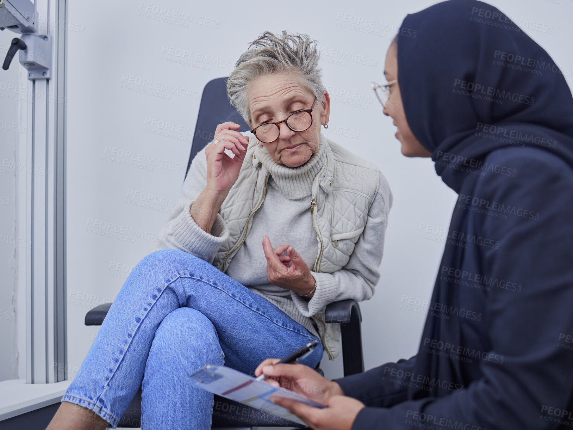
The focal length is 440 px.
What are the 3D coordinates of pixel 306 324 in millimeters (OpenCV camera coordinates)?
(59, 318, 1266)

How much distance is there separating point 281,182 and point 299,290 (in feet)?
1.10

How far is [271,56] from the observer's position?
126cm

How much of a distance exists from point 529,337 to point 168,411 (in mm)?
662

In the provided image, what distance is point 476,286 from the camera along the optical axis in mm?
533

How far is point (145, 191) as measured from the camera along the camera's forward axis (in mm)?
1996

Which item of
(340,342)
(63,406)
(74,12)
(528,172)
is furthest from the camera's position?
(74,12)

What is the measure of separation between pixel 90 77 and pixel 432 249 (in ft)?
5.61

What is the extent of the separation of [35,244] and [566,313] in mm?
1849

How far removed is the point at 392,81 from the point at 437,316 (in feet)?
1.10

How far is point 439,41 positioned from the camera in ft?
1.87

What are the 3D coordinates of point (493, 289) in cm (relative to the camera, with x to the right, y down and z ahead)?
(23, 8, 50)

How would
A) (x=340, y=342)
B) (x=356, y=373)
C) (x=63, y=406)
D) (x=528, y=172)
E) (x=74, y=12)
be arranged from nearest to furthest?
(x=528, y=172), (x=63, y=406), (x=356, y=373), (x=340, y=342), (x=74, y=12)

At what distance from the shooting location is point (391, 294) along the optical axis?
1.81 meters

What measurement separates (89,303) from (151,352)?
1.34m

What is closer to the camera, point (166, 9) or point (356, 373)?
point (356, 373)

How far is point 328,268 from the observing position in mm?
1300

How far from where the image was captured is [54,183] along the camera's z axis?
1.76m

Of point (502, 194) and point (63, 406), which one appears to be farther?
point (63, 406)

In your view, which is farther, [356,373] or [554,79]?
[356,373]

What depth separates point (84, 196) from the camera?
2.06 metres

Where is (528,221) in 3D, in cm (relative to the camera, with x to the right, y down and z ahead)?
(26, 1, 47)

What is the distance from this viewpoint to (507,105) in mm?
559
